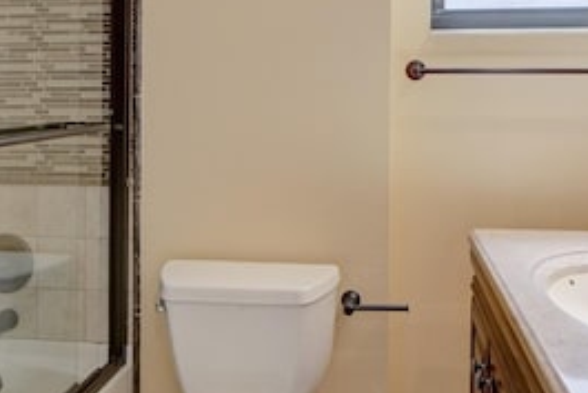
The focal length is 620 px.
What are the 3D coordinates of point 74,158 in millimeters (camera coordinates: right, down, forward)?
(-657, -119, 1807)

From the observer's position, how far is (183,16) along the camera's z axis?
1797 millimetres

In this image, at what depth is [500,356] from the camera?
1316mm

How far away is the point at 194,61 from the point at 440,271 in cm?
102

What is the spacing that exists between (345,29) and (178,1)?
1.68 feet

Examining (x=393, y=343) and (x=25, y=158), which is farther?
(x=393, y=343)

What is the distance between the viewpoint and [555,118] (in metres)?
1.93

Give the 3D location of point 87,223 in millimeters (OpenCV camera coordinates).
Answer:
(-631, 71, 1882)

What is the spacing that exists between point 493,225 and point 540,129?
328 millimetres

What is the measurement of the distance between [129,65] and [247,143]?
17.2 inches

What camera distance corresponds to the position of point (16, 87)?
1651 millimetres

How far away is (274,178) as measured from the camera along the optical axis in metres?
1.86

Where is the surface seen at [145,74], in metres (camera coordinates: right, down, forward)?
(-0.46, -0.38, 1.84)

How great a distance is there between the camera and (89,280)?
1910 mm

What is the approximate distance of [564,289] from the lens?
4.54ft

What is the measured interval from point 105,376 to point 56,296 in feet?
0.90

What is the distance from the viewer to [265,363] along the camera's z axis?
5.74 feet

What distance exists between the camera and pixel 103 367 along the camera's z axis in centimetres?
192

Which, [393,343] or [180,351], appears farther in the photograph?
[393,343]

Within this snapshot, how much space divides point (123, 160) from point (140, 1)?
495 millimetres
